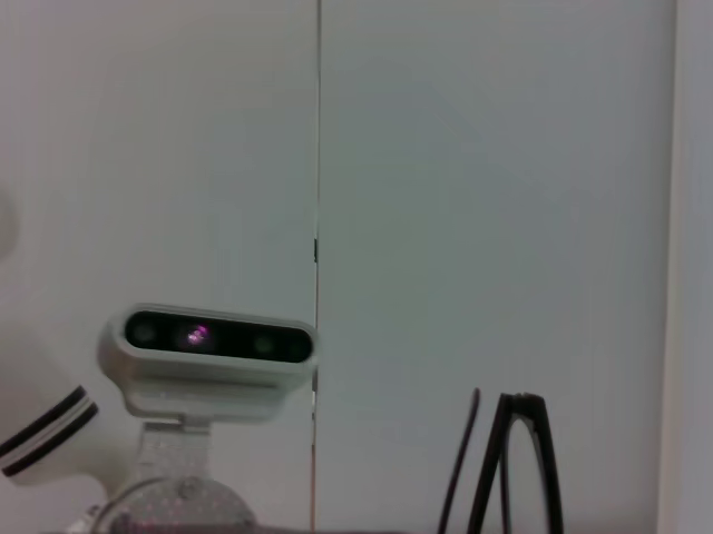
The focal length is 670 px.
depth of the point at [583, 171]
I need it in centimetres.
Its depth is about 71.5 cm.
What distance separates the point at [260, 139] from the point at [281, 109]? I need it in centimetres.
Roughly 3.5 cm.
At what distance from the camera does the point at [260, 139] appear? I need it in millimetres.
643 mm or so.
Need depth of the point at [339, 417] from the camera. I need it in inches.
Roughly 26.5 in.
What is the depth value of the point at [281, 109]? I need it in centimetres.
I'd estimate 64.6 cm.
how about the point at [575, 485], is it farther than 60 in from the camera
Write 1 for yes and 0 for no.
0
